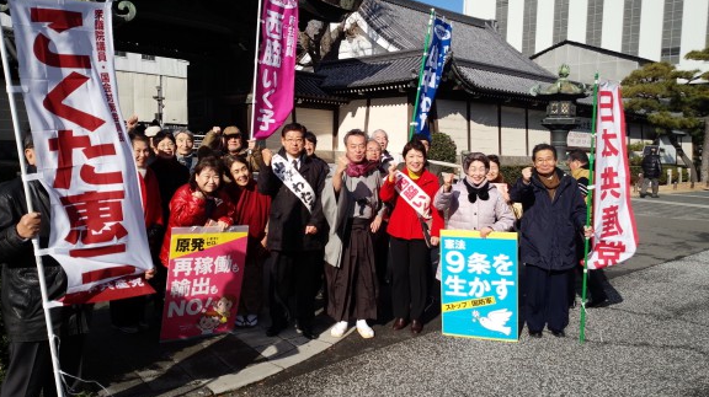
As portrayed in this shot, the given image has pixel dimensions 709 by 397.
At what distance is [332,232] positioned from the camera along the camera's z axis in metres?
5.05

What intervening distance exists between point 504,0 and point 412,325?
5750 cm

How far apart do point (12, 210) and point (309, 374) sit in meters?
2.57

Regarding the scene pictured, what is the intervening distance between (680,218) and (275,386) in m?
15.8

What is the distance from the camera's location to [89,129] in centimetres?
293

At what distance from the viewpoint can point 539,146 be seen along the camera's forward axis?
527cm

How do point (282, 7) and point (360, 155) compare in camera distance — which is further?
point (282, 7)

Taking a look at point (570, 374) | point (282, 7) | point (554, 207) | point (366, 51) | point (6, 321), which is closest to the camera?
point (6, 321)

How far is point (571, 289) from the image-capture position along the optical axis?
585 cm

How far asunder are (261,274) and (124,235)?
251cm

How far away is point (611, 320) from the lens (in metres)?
6.01

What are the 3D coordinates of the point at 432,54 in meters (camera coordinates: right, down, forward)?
(1.14, -2.11, 7.52)

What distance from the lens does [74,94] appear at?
2.88 meters

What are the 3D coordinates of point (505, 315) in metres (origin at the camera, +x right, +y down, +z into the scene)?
(1.50, 1.17, 5.13)

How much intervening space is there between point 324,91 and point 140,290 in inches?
593

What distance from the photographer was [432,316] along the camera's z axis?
6.02 metres

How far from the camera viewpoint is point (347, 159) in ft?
16.9

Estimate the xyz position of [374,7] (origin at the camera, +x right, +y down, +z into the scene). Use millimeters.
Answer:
(1001, -9432, 25367)

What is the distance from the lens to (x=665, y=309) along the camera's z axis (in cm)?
651

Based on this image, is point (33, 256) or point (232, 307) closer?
point (33, 256)

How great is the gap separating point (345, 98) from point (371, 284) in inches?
548

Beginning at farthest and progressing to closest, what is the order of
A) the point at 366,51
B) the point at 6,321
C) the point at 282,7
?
the point at 366,51
the point at 282,7
the point at 6,321

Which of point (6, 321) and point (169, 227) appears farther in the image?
point (169, 227)
